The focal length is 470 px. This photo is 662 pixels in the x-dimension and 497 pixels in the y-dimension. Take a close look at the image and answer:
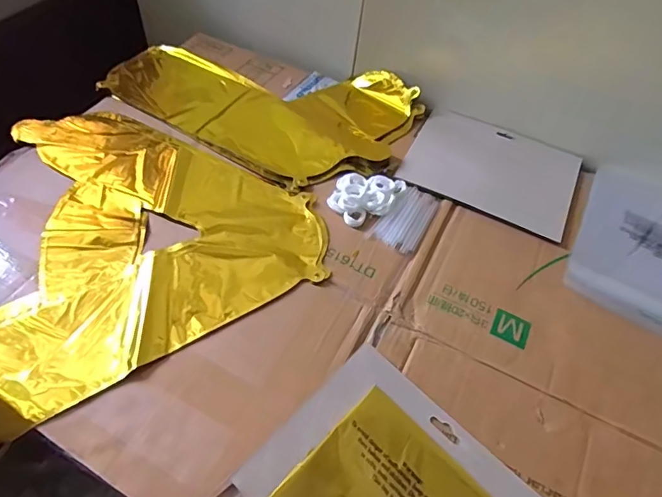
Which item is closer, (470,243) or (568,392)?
(568,392)

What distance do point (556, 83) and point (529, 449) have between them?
50.9cm

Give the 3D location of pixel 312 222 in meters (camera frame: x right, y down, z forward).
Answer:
(-0.022, -0.029, 0.520)

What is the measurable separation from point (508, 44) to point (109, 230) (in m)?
0.57

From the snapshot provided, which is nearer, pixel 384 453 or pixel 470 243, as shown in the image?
pixel 384 453

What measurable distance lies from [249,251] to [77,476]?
63.1 centimetres

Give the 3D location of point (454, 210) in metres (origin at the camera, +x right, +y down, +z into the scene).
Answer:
(0.144, -0.044, 0.558)

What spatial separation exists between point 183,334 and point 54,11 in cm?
77.9

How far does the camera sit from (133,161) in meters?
0.55

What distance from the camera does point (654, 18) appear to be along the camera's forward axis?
0.61m

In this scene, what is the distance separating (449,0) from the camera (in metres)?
0.62

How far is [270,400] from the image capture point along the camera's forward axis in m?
0.40

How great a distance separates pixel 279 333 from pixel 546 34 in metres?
0.54

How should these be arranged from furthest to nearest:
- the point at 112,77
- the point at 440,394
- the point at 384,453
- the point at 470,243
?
1. the point at 112,77
2. the point at 470,243
3. the point at 440,394
4. the point at 384,453

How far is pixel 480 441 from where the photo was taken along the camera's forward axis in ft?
1.31

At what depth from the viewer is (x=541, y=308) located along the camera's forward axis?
48.6 centimetres

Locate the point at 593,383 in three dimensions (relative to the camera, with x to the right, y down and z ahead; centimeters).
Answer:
(23.5, 12.1, 43.9)

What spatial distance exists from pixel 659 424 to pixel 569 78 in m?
0.46

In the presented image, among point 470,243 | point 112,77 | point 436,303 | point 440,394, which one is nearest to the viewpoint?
point 440,394

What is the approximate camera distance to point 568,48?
2.148ft

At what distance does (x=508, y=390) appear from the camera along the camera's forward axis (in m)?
0.43

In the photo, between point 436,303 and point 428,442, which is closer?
point 428,442

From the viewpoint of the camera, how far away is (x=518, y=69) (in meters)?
0.68
